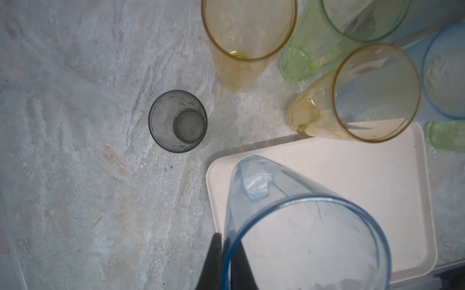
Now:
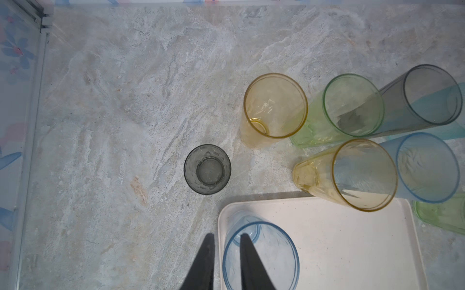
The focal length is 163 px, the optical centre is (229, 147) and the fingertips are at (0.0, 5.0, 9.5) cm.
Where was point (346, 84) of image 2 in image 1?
out of view
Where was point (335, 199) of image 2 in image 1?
[338, 135]
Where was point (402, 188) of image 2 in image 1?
[426, 105]
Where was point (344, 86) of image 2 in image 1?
out of view
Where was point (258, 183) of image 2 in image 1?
[247, 131]
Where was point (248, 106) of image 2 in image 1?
[213, 30]
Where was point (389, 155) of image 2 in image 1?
[413, 63]
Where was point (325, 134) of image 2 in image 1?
[322, 53]
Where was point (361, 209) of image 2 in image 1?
[370, 141]
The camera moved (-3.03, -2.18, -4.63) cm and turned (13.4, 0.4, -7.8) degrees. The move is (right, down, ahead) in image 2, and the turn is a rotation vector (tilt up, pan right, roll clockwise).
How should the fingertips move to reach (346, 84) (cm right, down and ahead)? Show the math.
In image 1: out of view, so can't triangulate
Depth by eye ≈ 22.8 cm
Right of the camera ≈ 16.5 cm
Down from the camera ≈ -8.2 cm
Offset = (right, down, depth) - fingertips = (16.5, -8.2, 22.8) - (0.0, 5.0, 9.5) = (16.5, -13.2, 13.3) cm
Is that point where the fingertips would close? no
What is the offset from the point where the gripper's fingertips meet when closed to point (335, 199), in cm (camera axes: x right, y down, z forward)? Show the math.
In image 1: (338, 135)
Lens distortion: small, but non-square pixels can throw off triangulation
Depth by eye ≈ 20.8 cm
Right of the camera ≈ 13.6 cm
Down from the camera ≈ 6.3 cm
Offset = (right, down, depth) - fingertips = (13.6, 6.3, 20.8) - (0.0, 5.0, 9.5) = (13.6, 1.3, 11.3) cm
Is that point where the fingertips would close? no
